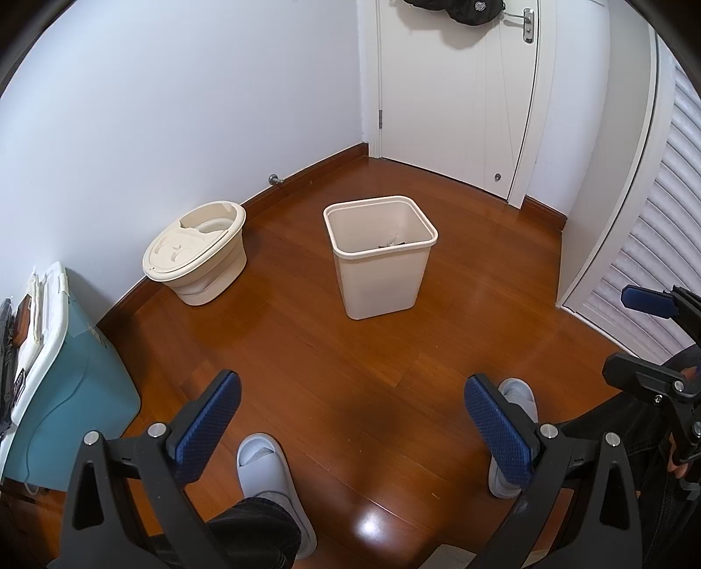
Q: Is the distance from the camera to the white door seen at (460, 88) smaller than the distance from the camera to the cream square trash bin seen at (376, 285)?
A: No.
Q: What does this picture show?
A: It shows a room with a wooden floor, a cream open bin in the middle, an oval tub by the wall, a blue container on the left, a door at the back, and dark gripper parts and people's feet in the foreground.
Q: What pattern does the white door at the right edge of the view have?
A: It has a pattern of slanted, louvre-like slats.
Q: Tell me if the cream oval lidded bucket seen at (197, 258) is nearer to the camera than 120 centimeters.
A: Yes.
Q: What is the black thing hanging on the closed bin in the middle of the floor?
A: The bin in the middle of the floor is open at the top, and the black thing hangs on the door instead.
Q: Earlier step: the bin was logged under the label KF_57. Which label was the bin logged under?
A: KF_57
